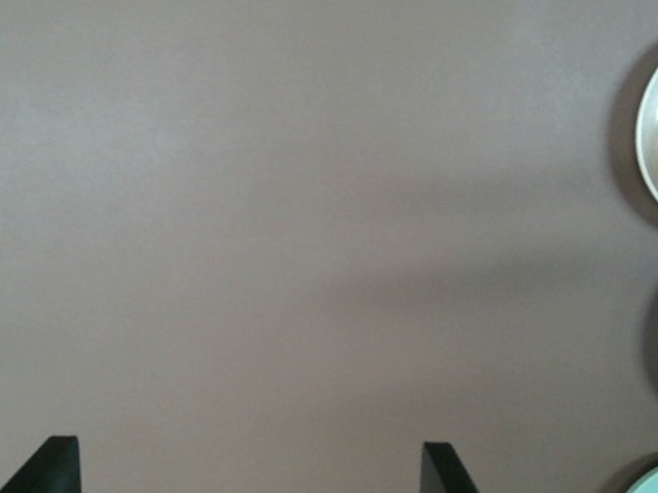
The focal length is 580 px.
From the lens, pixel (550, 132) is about 0.546m away.
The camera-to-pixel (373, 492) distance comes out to 0.583m.
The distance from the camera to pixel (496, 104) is 0.539m.
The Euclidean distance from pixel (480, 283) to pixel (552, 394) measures 0.135m.
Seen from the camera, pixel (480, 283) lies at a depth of 0.561m.
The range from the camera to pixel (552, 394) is 0.583m.
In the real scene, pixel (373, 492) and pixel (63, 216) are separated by 0.404m, point to point.
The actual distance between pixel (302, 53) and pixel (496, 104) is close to 0.182m.
